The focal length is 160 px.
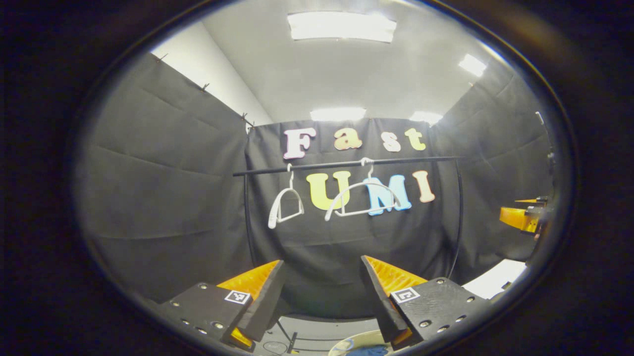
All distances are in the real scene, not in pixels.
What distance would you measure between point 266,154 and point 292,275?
3.697ft

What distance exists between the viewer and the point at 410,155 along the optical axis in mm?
1123

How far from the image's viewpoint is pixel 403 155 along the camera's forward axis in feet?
3.70

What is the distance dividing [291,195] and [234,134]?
2.538 ft

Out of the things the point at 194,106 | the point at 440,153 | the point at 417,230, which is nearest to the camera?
the point at 194,106

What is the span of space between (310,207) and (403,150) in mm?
917

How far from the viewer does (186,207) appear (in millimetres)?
639

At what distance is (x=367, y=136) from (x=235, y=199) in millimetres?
1229

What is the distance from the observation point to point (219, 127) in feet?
3.22

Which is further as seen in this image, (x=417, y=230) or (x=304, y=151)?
(x=304, y=151)

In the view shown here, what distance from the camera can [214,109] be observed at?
0.92 m

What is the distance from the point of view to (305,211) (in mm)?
1101

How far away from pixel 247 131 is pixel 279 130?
0.35 m

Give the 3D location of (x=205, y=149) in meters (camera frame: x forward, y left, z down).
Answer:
(0.843, 0.733, -0.232)

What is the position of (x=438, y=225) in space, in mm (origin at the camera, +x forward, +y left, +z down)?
(894, -930, 389)

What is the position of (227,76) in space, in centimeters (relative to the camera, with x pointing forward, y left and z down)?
(128.2, 107.8, -142.6)

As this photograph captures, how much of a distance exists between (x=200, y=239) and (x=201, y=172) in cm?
46.2

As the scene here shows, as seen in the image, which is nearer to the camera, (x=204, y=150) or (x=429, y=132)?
(x=204, y=150)

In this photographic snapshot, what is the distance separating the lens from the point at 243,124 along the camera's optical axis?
1323mm

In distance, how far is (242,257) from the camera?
0.96 m

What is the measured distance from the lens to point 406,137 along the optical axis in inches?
47.07

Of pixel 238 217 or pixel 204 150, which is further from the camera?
pixel 238 217

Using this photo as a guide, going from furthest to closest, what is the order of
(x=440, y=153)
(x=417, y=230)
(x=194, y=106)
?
(x=440, y=153), (x=417, y=230), (x=194, y=106)
